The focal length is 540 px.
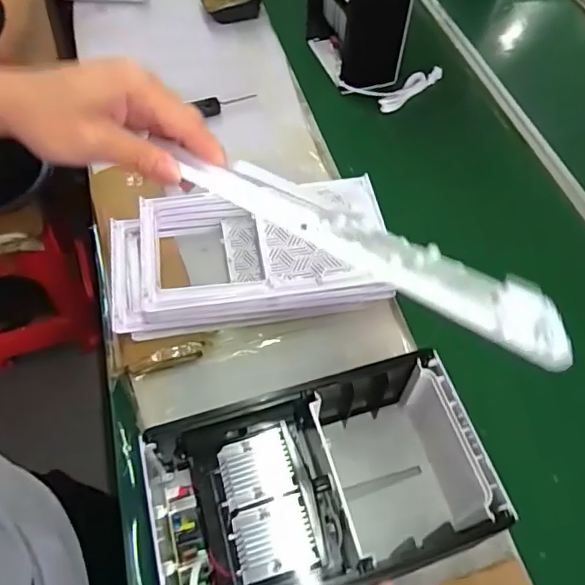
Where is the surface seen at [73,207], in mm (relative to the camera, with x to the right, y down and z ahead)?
(-617, -241, 1573)

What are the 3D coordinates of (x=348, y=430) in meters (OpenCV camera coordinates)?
(0.077, 0.186, 0.720)

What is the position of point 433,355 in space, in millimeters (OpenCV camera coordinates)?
(171, 76, 638)

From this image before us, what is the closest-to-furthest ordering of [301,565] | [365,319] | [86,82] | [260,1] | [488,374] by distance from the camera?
[86,82] → [301,565] → [365,319] → [488,374] → [260,1]

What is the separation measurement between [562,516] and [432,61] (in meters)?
0.951

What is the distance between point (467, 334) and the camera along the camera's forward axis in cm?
99.9

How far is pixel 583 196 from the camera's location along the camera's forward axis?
973 mm

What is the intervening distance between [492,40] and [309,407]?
177.8 centimetres

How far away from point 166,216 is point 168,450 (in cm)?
35.7

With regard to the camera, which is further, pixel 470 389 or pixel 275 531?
pixel 470 389

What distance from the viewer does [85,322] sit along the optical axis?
161.1 cm

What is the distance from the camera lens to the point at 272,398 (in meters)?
0.608

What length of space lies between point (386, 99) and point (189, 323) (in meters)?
0.684

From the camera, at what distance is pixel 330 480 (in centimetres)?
58.7

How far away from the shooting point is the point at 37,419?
1511 millimetres

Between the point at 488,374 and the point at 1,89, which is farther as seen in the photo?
the point at 488,374

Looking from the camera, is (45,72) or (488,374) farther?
(488,374)

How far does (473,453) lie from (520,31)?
5.878ft

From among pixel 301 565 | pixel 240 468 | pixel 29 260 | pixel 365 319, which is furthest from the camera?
pixel 29 260

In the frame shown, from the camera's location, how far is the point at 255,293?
740 millimetres

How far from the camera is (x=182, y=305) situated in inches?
28.71

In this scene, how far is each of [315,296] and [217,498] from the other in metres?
0.295

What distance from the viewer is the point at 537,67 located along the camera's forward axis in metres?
1.687
